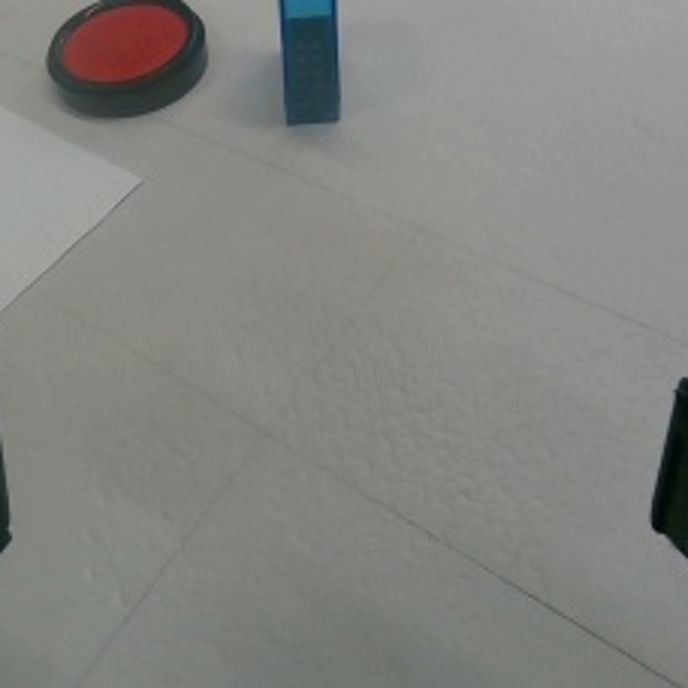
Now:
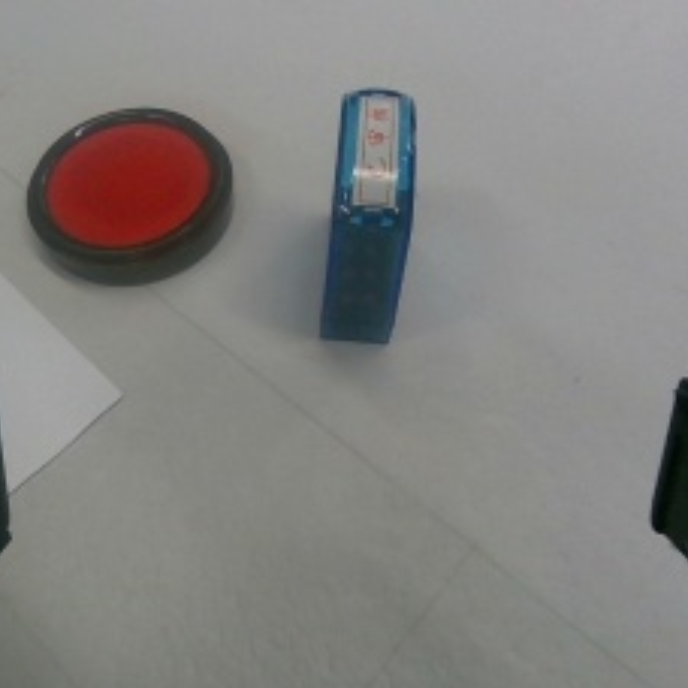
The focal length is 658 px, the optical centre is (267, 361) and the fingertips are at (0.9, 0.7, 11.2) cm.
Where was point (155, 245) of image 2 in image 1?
[151, 77]
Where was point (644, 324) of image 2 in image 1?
[533, 83]
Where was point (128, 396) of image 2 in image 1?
[145, 181]
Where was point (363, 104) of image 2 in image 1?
out of view
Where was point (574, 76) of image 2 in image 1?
out of view
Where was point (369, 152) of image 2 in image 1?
out of view
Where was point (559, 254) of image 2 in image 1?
[463, 49]
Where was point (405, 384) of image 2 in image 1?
[356, 142]
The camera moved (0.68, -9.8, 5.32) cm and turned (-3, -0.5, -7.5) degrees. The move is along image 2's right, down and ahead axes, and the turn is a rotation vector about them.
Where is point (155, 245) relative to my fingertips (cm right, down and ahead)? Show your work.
Match in image 1: (151, 77)
Lens distortion: small
Without the rotation = (151, 77) rotated by (3, 0.5, 7.5) degrees = (195, 23)
Parallax in y = 23 - 245 = -222 px
Pixels from centre = 23 - 361 = -338 px
Depth = (focal length * move down - pixels from centre * move ahead) / parallax = (658 * (-9.8) - (-338) * 5.32) / (-222) = (-6448.4 - (-1798.16)) / (-222) = -4650.24 / (-222) = 20.9 cm
Right of the camera = (x - centre x) * depth / focal length = (155 - 267) * 20.9 / 658 = -3.6 cm
Down from the camera = (y - centre y) * depth / focal length = (245 - 361) * 20.9 / 658 = -3.7 cm
Offset = (right, down, depth) - fingertips = (-3.6, -3.7, 20.9) - (0.9, 0.7, 11.2) = (-4.5, -4.4, 9.7) cm
Is that point where the fingertips would close? no
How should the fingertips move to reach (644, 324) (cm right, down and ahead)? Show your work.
Match in image 1: (533, 83)
Lens distortion: small
Without the rotation = (533, 83) rotated by (3, 0.5, 7.5) degrees = (583, 79)
Parallax in y = 79 - 324 = -245 px
Pixels from centre = 79 - 361 = -282 px
Depth = (focal length * move down - pixels from centre * move ahead) / parallax = (658 * (-9.8) - (-282) * 5.32) / (-245) = (-6448.4 - (-1500.24)) / (-245) = -4948.16 / (-245) = 20.2 cm
Right of the camera = (x - centre x) * depth / focal length = (644 - 267) * 20.2 / 658 = 11.6 cm
Down from the camera = (y - centre y) * depth / focal length = (324 - 361) * 20.2 / 658 = -1.1 cm
Offset = (right, down, depth) - fingertips = (11.6, -1.1, 20.2) - (0.9, 0.7, 11.2) = (10.7, -1.8, 9.0) cm
Is that point where the fingertips would close? no
